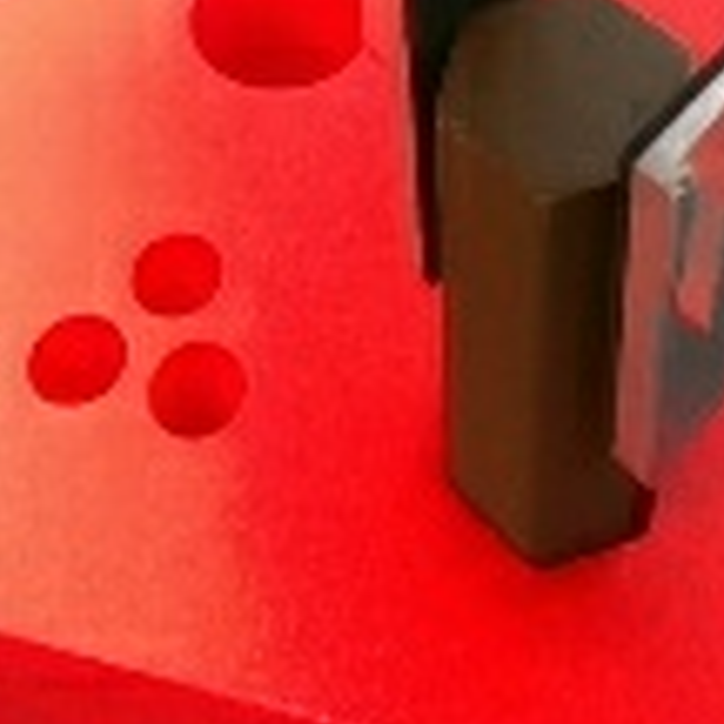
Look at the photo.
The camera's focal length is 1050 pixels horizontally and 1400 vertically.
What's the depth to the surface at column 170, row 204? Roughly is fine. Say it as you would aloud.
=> nineteen centimetres
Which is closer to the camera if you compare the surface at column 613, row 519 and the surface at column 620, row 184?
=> the surface at column 620, row 184
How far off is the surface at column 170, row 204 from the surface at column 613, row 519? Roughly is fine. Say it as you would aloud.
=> nine centimetres
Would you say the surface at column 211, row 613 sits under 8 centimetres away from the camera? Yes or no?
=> no
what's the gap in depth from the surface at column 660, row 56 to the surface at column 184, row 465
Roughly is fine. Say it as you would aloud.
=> three centimetres
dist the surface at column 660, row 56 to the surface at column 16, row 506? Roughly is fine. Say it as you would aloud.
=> ten centimetres
